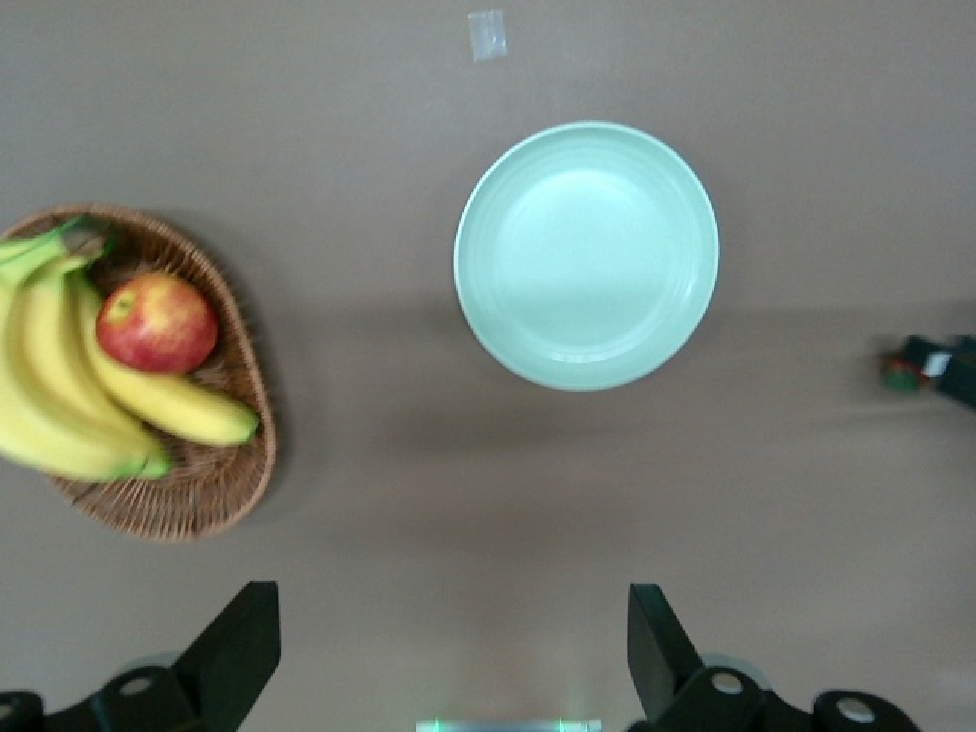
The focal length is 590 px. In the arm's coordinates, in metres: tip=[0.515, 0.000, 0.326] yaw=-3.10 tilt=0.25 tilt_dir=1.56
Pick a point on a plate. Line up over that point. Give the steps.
Plate: at (587, 243)
Going straight down, the gripper lands at: (482, 319)
Error right in the picture ~ 0.082 m
Error up in the picture ~ 0.054 m
Picture right, in the arm's axes = (cos(yaw), sin(yaw)) = (cos(-3.10), sin(-3.10)) = (-0.999, -0.042)
Picture up, in the arm's axes = (-sin(yaw), cos(yaw)) = (0.042, -0.999)
Move = error right * picture right + error up * picture up = 0.082 * (-0.999, -0.042) + 0.054 * (0.042, -0.999) = (-0.080, -0.057) m
Goal = tip + move = (0.515, 0.000) + (-0.080, -0.057) = (0.435, -0.057) m
Length of the move = sqrt((-0.080)**2 + (-0.057)**2) = 0.098 m
Lined up before moving (within 0.02 m)? 0.098 >= 0.02, so no
